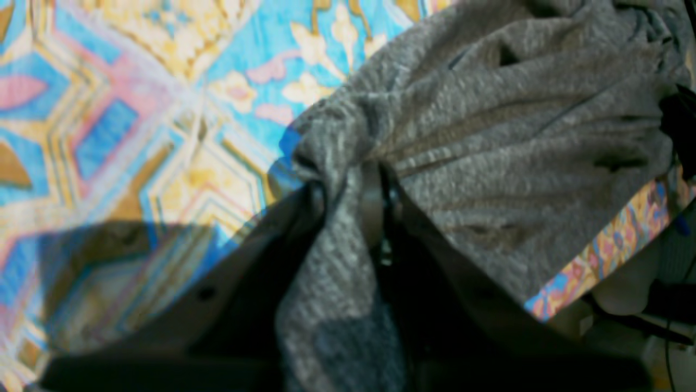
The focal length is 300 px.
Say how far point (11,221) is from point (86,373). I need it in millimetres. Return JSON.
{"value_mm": 93}
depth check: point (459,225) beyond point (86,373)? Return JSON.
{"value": true}
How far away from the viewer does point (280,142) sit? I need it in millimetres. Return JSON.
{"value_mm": 130}
